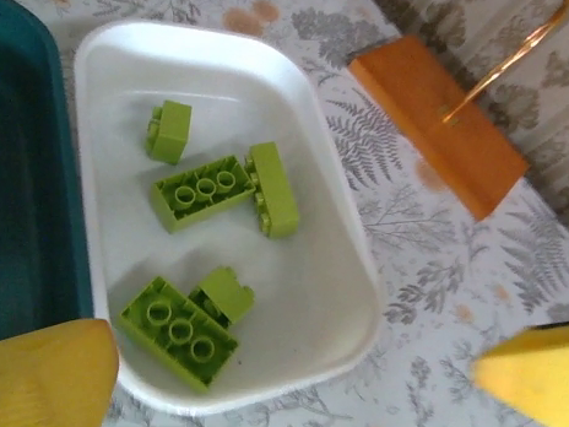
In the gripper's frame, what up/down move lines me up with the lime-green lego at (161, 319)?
down by 12.7 centimetres
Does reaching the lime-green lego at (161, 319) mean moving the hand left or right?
left
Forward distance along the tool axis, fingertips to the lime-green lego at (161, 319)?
13.6 centimetres
